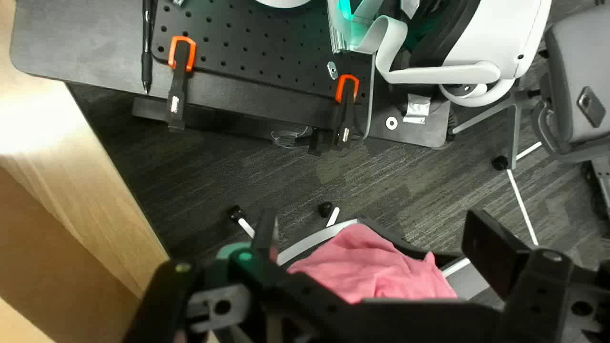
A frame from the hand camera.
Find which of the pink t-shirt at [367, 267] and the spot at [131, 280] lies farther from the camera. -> the spot at [131, 280]
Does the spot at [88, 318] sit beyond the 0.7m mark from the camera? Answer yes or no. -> no
